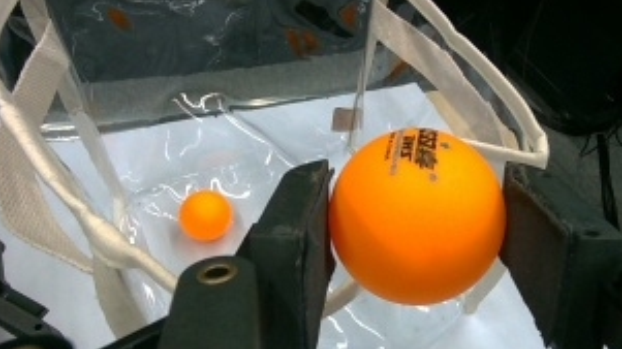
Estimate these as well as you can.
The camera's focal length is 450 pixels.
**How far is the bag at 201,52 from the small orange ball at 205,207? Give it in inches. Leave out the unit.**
5

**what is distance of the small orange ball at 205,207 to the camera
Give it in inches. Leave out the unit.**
14

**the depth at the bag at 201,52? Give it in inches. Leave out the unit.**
14

